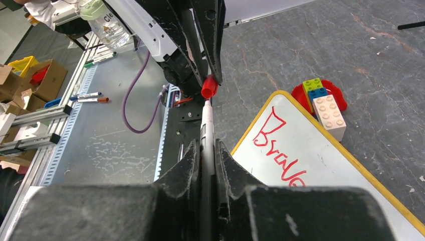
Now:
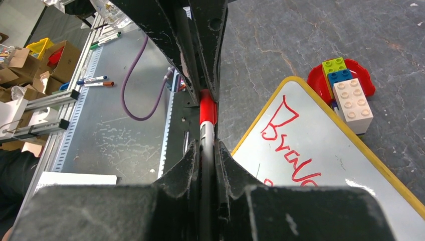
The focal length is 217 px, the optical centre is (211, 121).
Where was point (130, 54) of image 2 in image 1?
[125, 72]
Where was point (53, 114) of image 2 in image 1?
[43, 129]
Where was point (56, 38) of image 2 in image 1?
[40, 57]
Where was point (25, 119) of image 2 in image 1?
[11, 134]
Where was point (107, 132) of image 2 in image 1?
[101, 145]
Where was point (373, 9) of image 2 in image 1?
[342, 40]
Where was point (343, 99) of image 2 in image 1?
[321, 111]
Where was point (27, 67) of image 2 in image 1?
[8, 84]
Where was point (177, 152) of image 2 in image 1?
[172, 163]
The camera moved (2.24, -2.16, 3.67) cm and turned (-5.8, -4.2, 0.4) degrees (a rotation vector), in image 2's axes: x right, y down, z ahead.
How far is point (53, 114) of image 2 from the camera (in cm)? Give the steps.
In image 1: (43, 129)
Lens distortion: small
Corrected for the turn = (43, 129) rotated by (5.8, 4.2, -0.4) degrees = (67, 108)
Shift in x = 67 - 53 = 14 px
Pixels from centre = 67 - 211 = -144 px
Depth = (focal length * move right - pixels from centre * move ahead) / shift = (217 * 2.24 - (-144) * 3.67) / 14 = (486.08 - (-528.48)) / 14 = 1014.56 / 14 = 72.5 cm
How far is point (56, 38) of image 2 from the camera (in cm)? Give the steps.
In image 1: (40, 57)
Lens distortion: small
Corrected for the turn = (40, 57) rotated by (5.8, 4.2, -0.4) degrees = (59, 38)
Shift in x = 59 - 56 = 3 px, too small to triangulate
Depth ~ 314.2 cm
